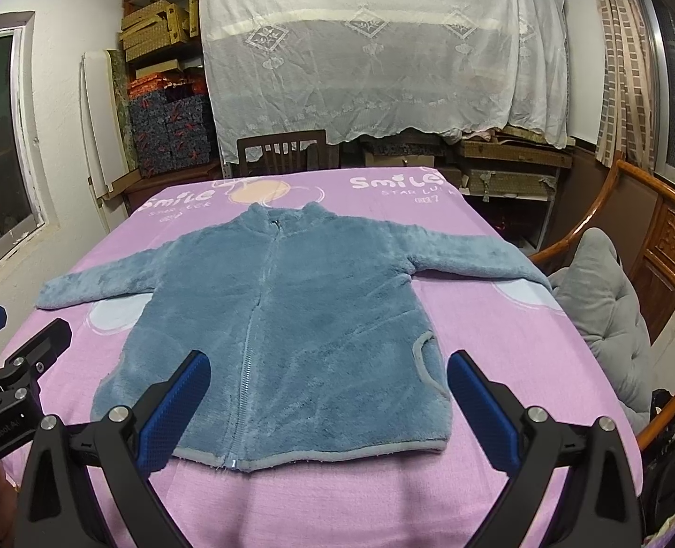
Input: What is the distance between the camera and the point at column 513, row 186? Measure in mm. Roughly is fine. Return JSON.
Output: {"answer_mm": 1242}
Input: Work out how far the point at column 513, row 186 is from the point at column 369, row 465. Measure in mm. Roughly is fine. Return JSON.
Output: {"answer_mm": 1511}
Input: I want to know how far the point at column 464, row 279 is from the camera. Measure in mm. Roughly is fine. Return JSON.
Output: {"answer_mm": 358}
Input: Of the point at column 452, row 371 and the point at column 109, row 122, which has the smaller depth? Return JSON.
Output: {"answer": "point at column 452, row 371"}
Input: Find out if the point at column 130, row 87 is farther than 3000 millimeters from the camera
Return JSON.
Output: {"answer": false}
